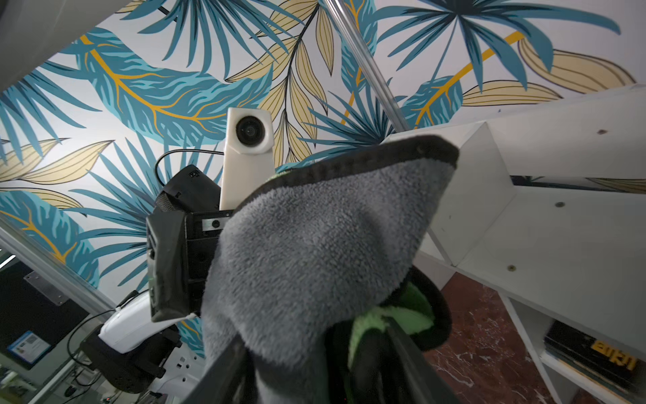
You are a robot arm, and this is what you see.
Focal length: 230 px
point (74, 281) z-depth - 59.9 cm.
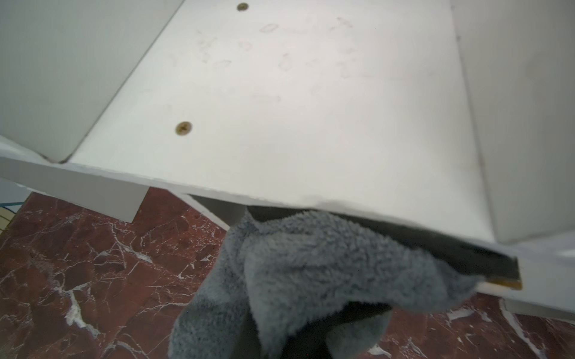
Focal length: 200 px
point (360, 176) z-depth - 8.0 cm.
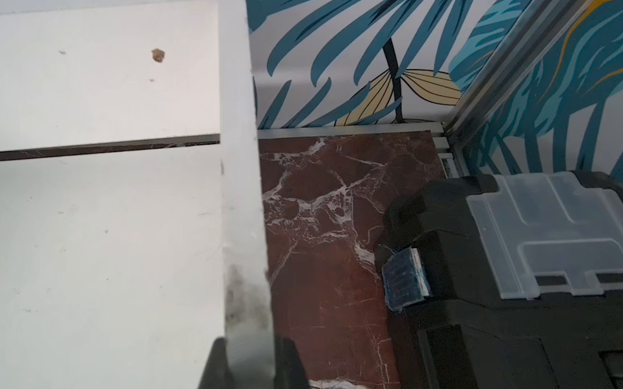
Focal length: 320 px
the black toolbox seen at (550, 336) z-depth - 26.9 cm.
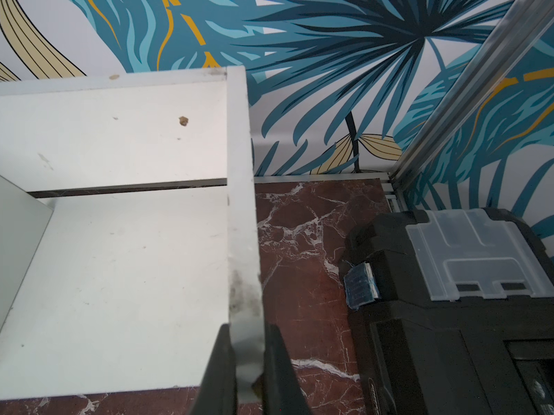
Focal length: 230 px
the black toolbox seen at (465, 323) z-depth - 25.3 cm.
